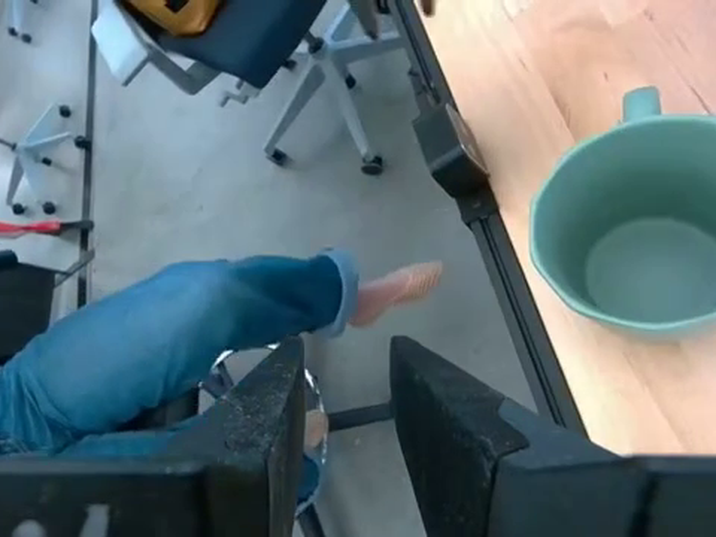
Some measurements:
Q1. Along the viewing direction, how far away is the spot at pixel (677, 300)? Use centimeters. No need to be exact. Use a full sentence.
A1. The spot at pixel (677, 300) appears at a camera distance of 26 cm.

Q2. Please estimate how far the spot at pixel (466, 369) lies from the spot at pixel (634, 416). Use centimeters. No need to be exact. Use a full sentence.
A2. The real-world distance between the spot at pixel (466, 369) and the spot at pixel (634, 416) is approximately 85 cm.

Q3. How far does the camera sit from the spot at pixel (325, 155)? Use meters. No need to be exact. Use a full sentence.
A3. From where the picture was taken, the spot at pixel (325, 155) is about 1.46 m away.

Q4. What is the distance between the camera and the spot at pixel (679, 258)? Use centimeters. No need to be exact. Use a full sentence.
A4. Measured from the camera, the spot at pixel (679, 258) is 27 cm away.

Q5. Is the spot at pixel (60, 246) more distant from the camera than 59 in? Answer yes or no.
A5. yes

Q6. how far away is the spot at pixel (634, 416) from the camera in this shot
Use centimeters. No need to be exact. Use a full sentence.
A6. The camera sees the spot at pixel (634, 416) at a depth of 26 cm.

